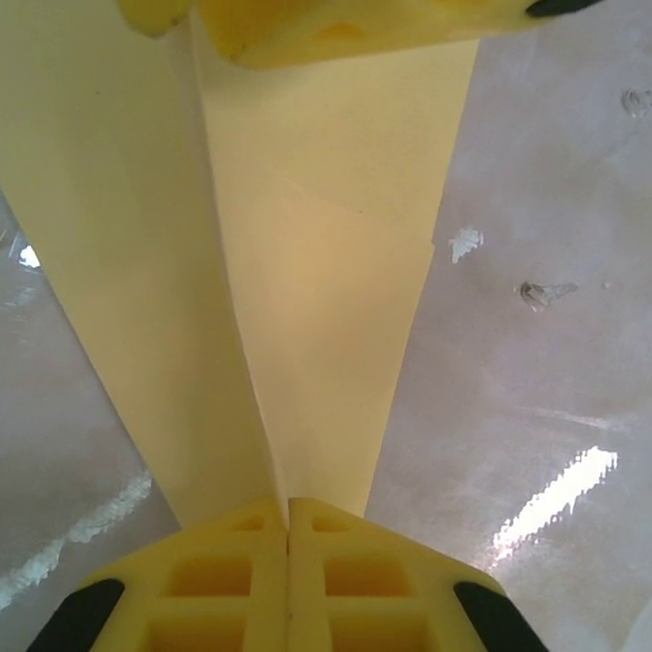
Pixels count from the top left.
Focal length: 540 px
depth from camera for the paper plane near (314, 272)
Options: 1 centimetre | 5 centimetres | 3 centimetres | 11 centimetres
11 centimetres
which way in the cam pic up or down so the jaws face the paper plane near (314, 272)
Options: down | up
up
